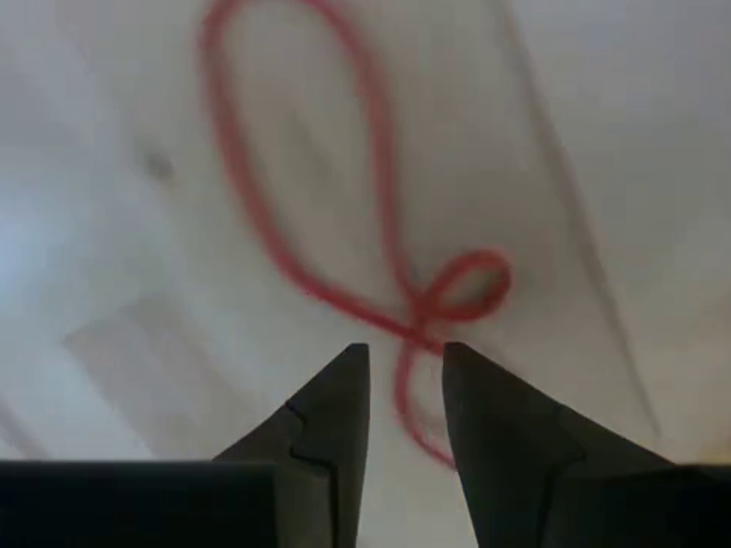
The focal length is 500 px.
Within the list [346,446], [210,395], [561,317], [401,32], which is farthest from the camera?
[210,395]

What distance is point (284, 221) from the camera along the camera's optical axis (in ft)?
0.364

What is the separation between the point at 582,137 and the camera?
9.6 cm

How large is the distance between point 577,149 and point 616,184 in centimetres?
1.1

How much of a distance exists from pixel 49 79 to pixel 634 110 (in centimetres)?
11.8

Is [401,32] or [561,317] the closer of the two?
[401,32]

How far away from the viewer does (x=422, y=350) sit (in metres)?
0.121

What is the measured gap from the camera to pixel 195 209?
11.2 centimetres

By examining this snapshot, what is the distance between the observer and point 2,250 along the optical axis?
123mm

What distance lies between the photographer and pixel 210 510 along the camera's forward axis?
36mm

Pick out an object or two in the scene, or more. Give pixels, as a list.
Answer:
- red band (393,244)

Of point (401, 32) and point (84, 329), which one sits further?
point (84, 329)

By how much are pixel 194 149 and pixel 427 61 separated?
2.04 inches

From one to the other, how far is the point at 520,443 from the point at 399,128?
0.206 ft

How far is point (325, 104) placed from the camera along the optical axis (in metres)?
0.099

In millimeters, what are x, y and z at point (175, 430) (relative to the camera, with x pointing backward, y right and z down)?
(-144, -56, 46)

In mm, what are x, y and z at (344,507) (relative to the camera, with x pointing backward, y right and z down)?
(-68, -3, 32)

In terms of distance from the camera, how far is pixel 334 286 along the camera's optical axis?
0.382 feet
